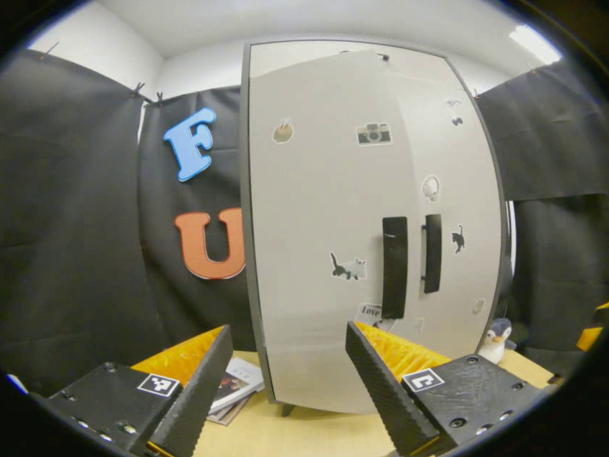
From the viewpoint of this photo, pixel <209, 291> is 35.0 in away.
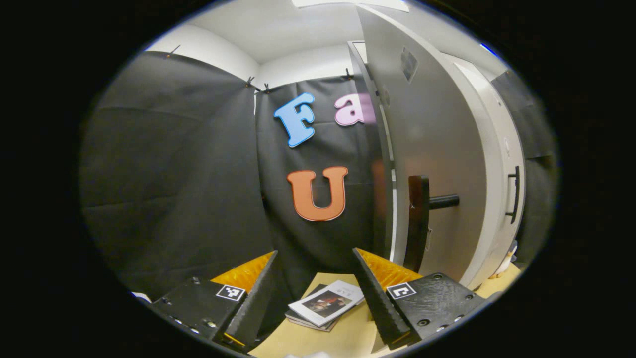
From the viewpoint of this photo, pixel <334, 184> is 33.5 in away.
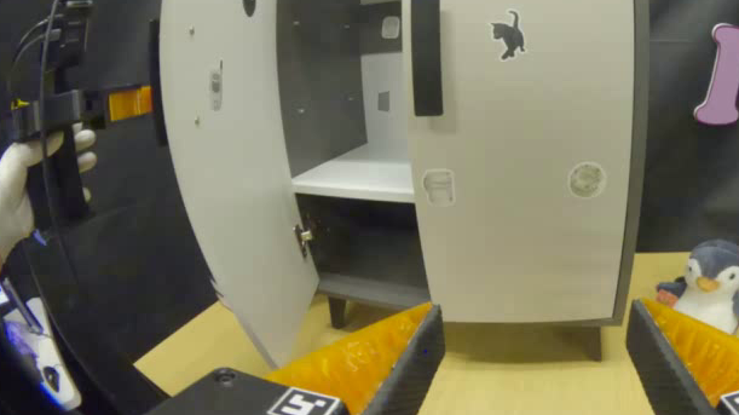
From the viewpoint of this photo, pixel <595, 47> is 12.1 in away.
